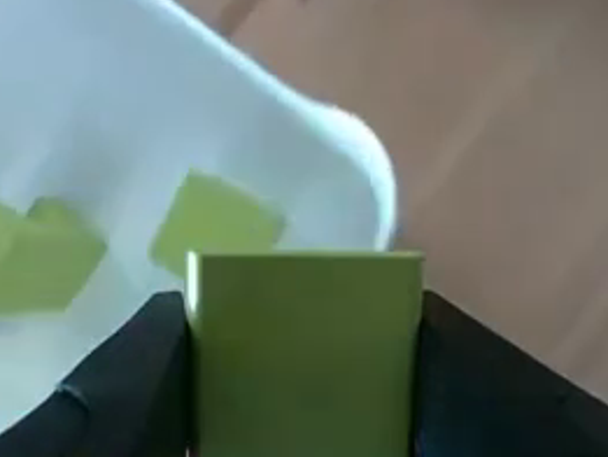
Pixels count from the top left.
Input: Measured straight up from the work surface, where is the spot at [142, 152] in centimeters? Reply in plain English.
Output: Its height is 0.0 centimetres.
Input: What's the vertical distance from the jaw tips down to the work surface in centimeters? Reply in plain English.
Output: The drop is 14.1 centimetres.
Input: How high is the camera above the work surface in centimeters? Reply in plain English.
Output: It's 25.1 centimetres up.
